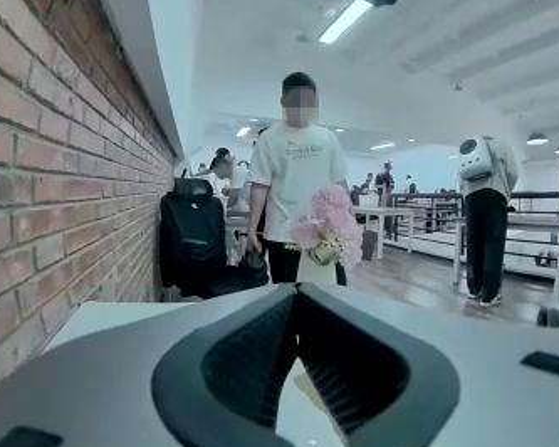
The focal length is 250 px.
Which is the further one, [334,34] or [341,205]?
[334,34]

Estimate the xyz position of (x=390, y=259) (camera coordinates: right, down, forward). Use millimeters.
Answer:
(1669, 592, 3694)

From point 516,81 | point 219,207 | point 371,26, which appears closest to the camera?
point 219,207

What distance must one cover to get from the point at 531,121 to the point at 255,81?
22.183 feet

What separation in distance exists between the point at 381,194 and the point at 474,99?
10.337 ft

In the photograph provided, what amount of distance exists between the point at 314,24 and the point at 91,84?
2.854 m

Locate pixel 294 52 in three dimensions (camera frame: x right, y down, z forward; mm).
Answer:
(193, -2455, 3111)

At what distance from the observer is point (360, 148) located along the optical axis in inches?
174.63

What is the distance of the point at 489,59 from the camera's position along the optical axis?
291.1cm

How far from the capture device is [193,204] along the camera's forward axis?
181.2 cm

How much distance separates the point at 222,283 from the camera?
5.664 feet

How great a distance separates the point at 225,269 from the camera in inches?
73.01

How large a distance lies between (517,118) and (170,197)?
7547 mm

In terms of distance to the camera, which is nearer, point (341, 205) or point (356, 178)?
point (341, 205)

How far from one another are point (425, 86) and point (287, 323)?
5.293 m

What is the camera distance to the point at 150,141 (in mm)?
1289

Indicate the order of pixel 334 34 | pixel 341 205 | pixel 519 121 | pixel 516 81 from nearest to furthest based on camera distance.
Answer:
pixel 341 205
pixel 334 34
pixel 516 81
pixel 519 121

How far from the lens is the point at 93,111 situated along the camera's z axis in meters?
0.512

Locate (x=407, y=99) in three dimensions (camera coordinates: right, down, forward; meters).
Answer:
(2.312, -2.164, 3.835)

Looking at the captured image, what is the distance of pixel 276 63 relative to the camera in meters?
3.106

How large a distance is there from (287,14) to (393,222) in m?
3.663

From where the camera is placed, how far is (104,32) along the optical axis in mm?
445

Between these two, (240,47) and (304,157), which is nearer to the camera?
(304,157)
